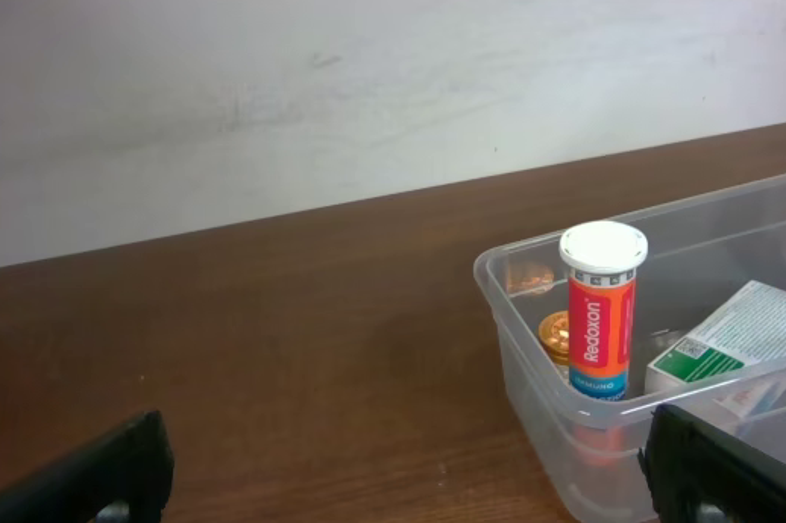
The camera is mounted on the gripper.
1. Is a green-and-white cardboard carton visible?
yes
2. Is there a white cap in view?
yes
